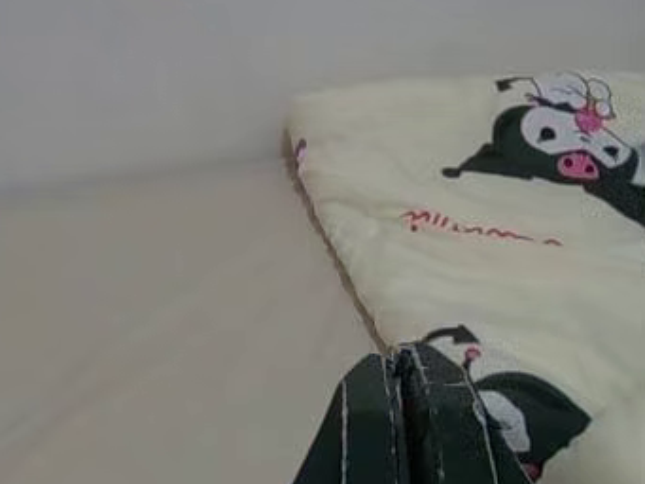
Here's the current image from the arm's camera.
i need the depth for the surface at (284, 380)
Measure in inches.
24.4 in.
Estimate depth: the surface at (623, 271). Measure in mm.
665 mm.
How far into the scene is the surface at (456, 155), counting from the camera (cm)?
Around 80.5 cm.
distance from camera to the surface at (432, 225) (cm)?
71.6 cm.
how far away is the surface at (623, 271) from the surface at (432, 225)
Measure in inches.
Around 6.8 in, point to point.
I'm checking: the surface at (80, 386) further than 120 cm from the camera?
no
